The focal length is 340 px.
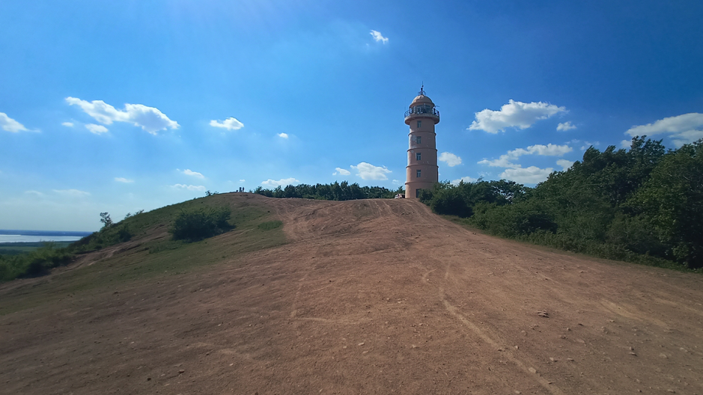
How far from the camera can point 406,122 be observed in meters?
34.5

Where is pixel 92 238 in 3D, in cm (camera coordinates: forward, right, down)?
(2438, -1809, 286)

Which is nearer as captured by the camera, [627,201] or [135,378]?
[135,378]

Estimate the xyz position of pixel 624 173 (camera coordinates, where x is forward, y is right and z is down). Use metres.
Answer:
(16.66, 13.74, -1.22)

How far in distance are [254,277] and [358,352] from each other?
21.2 feet

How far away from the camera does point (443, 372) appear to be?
4.83m

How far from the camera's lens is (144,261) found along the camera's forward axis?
53.3ft

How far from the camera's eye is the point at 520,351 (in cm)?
539

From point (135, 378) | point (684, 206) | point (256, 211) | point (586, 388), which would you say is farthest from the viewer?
point (256, 211)

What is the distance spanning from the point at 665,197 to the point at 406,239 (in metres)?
9.54

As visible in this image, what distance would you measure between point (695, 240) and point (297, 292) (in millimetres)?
12848

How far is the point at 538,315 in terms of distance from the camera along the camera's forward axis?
6890 millimetres

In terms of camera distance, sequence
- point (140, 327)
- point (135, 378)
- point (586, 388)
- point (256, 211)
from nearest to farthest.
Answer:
point (586, 388), point (135, 378), point (140, 327), point (256, 211)

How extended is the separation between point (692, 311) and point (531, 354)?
4.77 m

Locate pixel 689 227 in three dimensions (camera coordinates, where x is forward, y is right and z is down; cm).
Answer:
(1082, 1113, 98)

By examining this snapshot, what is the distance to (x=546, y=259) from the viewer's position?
1156 cm

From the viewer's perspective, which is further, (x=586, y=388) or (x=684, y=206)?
(x=684, y=206)

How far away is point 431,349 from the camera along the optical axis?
5508 millimetres

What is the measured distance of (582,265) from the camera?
1065 centimetres

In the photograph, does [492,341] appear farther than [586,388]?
Yes

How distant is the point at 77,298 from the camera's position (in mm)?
11455

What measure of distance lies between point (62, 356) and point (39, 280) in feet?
38.9

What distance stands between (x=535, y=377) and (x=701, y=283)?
8.07 m
